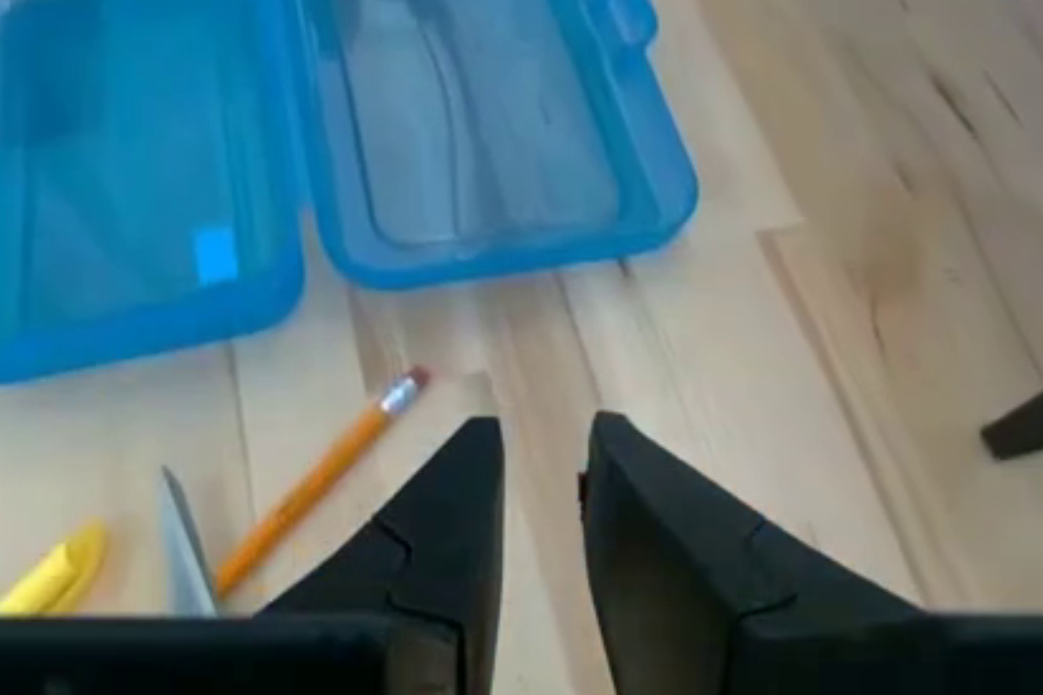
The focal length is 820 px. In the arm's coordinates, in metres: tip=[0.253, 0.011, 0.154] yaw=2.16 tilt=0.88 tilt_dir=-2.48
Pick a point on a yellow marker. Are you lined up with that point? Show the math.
Yellow marker: at (54, 587)
Spot straight below the gripper: (546, 635)
Gap right in the picture ≈ -0.153 m
Gap up in the picture ≈ 0.013 m
Picture right, in the arm's axes = (cos(yaw), sin(yaw)) = (cos(2.16), sin(2.16)) = (-0.556, 0.831)
Picture up, in the arm's axes = (-sin(yaw), cos(yaw)) = (-0.831, -0.556)
Move = gap right · picture right + gap up · picture up = -0.153 · (-0.556, 0.831) + 0.013 · (-0.831, -0.556) = (0.074, -0.134) m
Goal = tip + move = (0.253, 0.011) + (0.074, -0.134) = (0.327, -0.123) m
Distance to move = √(0.074² + (-0.134)²) = 0.153 m
Lined up (within 0.02 m)? 0.153 ≥ 0.02, so no
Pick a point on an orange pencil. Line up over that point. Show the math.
Orange pencil: at (349, 446)
Spot straight below the gripper: (546, 635)
Gap right in the picture ≈ -0.064 m
Gap up in the picture ≈ 0.059 m
Picture right, in the arm's axes = (cos(yaw), sin(yaw)) = (cos(2.16), sin(2.16)) = (-0.556, 0.831)
Picture up, in the arm's axes = (-sin(yaw), cos(yaw)) = (-0.831, -0.556)
Move = gap right · picture right + gap up · picture up = -0.064 · (-0.556, 0.831) + 0.059 · (-0.831, -0.556) = (-0.013, -0.086) m
Goal = tip + move = (0.253, 0.011) + (-0.013, -0.086) = (0.240, -0.075) m
Distance to move = √((-0.013)² + (-0.086)²) = 0.087 m
Lined up to begin with (within 0.02 m)? 0.087 ≥ 0.02, so no
